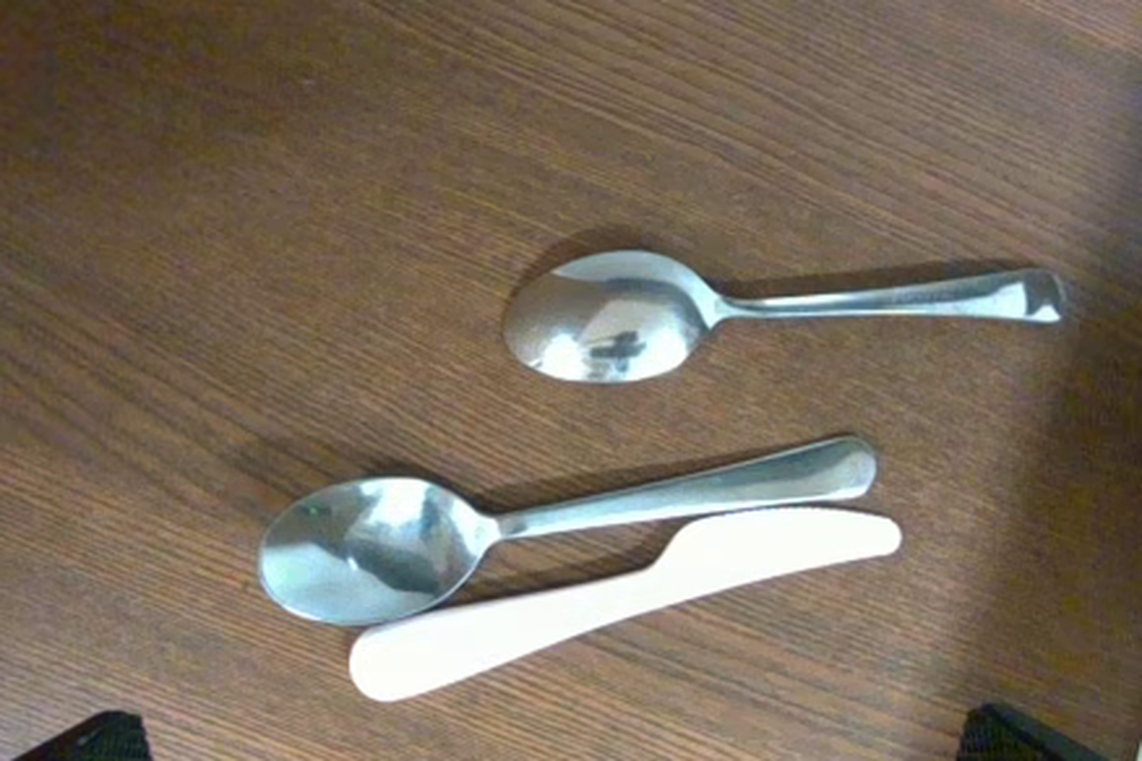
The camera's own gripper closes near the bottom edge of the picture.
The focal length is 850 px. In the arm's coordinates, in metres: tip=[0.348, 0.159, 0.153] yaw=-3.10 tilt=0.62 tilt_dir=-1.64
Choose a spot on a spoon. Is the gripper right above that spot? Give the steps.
Spoon: at (376, 545)
Spot straight below the gripper: (514, 654)
Offset right in the image ≈ -0.041 m
Offset up in the image ≈ 0.031 m
Image right, in the arm's axes = (cos(yaw), sin(yaw)) = (cos(-3.10), sin(-3.10)) = (-0.999, -0.042)
Image up, in the arm's axes = (-sin(yaw), cos(yaw)) = (0.042, -0.999)
Move = offset right × image right + offset up × image up = -0.041 × (-0.999, -0.042) + 0.031 × (0.042, -0.999) = (0.042, -0.029) m
Target = tip + move = (0.348, 0.159) + (0.042, -0.029) = (0.390, 0.130) m
Distance to move = √(0.042² + (-0.029)²) = 0.051 m
Lined up (within 0.02 m)? 0.051 ≥ 0.02, so no
